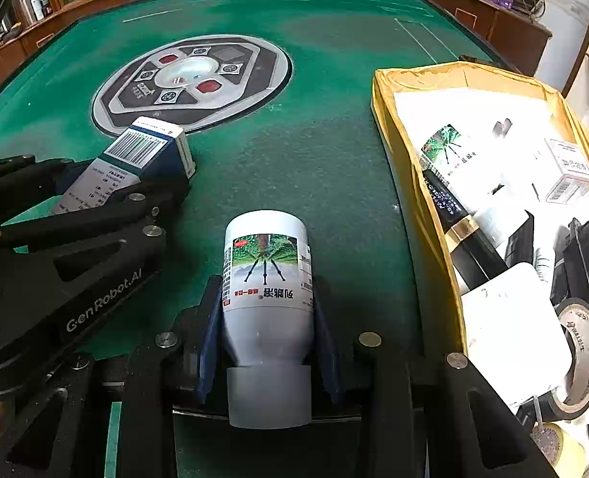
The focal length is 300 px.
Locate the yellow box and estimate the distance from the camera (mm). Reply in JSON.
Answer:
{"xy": [404, 169], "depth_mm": 137}

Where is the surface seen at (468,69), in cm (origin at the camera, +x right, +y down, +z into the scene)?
(13.0, -11.7, 16.2)

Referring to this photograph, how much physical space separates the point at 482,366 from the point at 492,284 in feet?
0.106

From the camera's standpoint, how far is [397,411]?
0.056 metres

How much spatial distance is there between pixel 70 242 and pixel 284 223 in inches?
3.01

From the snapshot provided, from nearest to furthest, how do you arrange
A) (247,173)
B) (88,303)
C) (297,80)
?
(88,303), (247,173), (297,80)

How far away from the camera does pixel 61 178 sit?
0.110 metres

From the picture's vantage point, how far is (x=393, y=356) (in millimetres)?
74

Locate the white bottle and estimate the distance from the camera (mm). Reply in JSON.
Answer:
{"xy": [264, 285], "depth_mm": 96}

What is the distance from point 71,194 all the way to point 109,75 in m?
0.220

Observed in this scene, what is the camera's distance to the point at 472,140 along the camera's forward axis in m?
0.133

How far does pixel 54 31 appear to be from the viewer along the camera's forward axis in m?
0.767

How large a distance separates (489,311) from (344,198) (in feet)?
0.313

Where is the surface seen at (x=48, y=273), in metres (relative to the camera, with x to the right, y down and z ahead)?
(-0.062, 0.011, 0.056)

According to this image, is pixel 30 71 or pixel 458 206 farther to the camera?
pixel 30 71

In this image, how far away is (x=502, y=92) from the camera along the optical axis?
170mm

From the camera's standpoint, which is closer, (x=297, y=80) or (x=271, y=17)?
(x=297, y=80)

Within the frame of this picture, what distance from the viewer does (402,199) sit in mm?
148

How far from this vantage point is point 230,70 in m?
0.228
